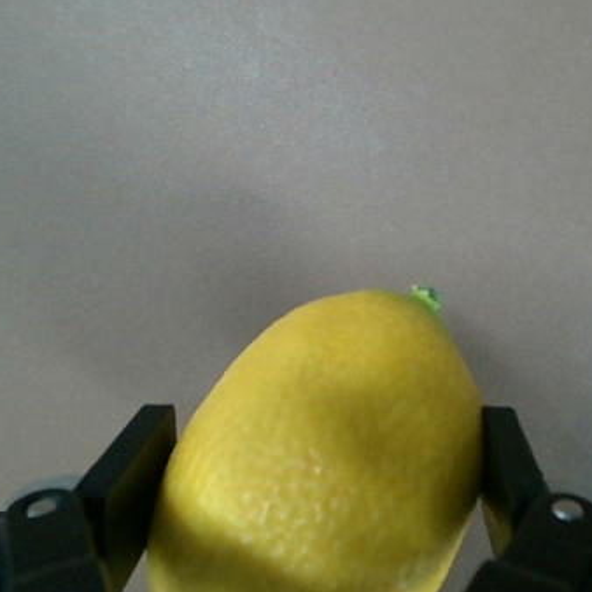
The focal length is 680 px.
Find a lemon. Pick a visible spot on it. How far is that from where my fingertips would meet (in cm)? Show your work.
Where the fingertips would meet: at (327, 453), depth ~ 16.4 cm
Lemon: at (323, 479), depth ~ 11.5 cm
Ahead = object depth - fingertip depth = 11.5 - 16.4 = -4.9 cm
Right of the fingertips ~ 0.2 cm
Down from the fingertips ~ -1.4 cm
Straight-line distance = sqrt(ahead**2 + right**2 + down**2) = sqrt((-4.9)**2 + 0.2**2 + (-1.4)**2) = 5.1 cm
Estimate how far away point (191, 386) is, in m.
0.238
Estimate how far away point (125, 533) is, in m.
0.124
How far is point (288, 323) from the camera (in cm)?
14.9
